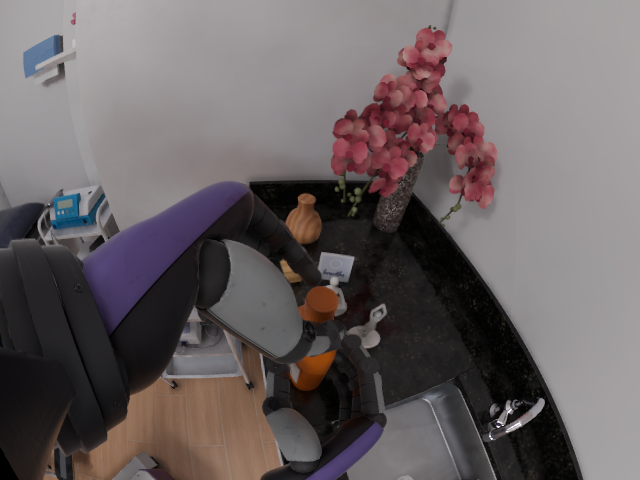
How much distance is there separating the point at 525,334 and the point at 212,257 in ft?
2.199

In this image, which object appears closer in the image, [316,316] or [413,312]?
[316,316]

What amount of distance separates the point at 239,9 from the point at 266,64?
178mm

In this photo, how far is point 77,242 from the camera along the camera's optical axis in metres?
1.189

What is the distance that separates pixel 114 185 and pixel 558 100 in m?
1.236

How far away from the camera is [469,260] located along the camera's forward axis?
624mm

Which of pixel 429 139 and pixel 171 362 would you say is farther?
pixel 171 362

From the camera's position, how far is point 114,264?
7.2 centimetres

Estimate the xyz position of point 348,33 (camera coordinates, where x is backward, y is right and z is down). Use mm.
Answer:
(-515, 78, -564)

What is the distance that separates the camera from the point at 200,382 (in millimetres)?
1160

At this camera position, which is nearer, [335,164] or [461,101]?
[335,164]

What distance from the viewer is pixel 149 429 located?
2.822 feet

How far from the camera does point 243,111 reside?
0.612 meters

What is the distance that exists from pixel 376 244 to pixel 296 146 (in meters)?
0.391

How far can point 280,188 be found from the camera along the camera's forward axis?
2.615 feet

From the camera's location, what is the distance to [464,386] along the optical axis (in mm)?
434

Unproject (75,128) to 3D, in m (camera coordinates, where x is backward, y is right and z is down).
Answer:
(-0.722, -1.219, -0.556)

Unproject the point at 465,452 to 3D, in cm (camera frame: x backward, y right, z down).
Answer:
(-37.7, 35.6, 52.0)

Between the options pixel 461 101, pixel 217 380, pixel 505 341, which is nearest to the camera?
pixel 505 341

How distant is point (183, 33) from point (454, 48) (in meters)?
0.771

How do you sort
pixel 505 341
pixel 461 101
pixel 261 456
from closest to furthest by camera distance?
pixel 505 341 < pixel 461 101 < pixel 261 456

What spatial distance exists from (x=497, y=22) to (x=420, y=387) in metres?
0.920

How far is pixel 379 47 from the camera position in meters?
0.556
